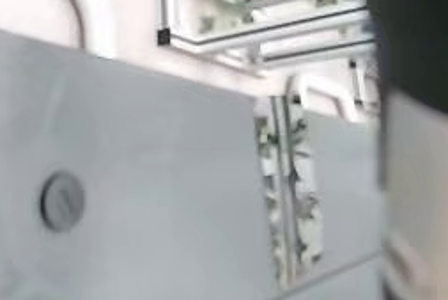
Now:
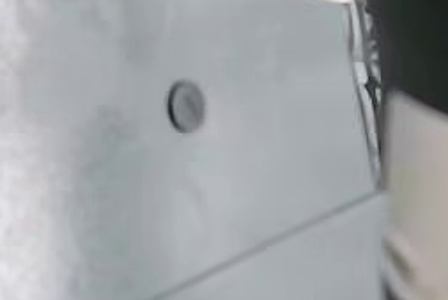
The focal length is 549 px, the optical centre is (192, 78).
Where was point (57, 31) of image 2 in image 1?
out of view
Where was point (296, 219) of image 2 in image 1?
out of view
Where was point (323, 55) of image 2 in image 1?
[228, 148]
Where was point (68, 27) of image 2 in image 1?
out of view
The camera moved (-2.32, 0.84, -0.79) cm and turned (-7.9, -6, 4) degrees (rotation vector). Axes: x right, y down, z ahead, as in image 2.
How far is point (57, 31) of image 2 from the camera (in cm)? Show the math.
In image 1: out of view, so can't triangulate
Depth by eye: about 19.5 cm
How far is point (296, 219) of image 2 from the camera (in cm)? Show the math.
In image 1: out of view, so can't triangulate
Depth by eye: about 29.3 cm
